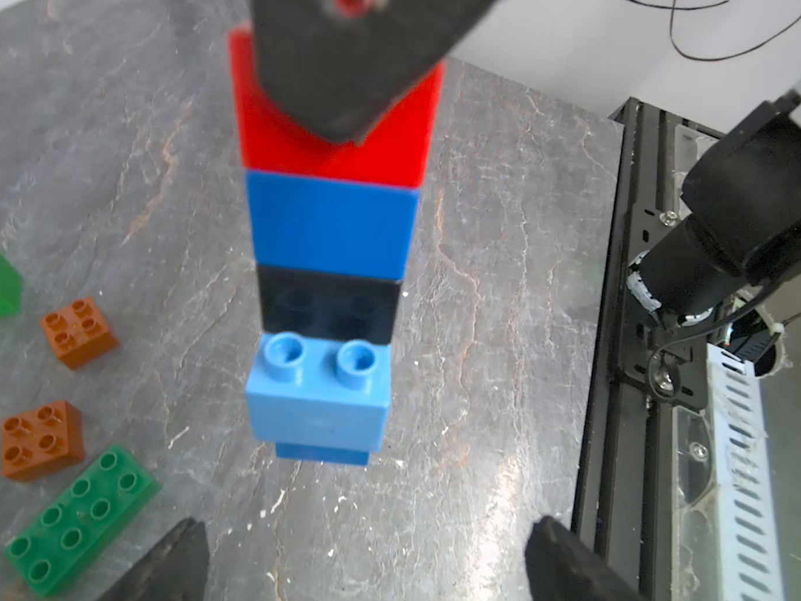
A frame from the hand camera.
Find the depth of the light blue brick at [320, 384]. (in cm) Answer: Roughly 8.5 cm.
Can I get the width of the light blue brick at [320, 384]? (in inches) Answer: Roughly 1.2 in.
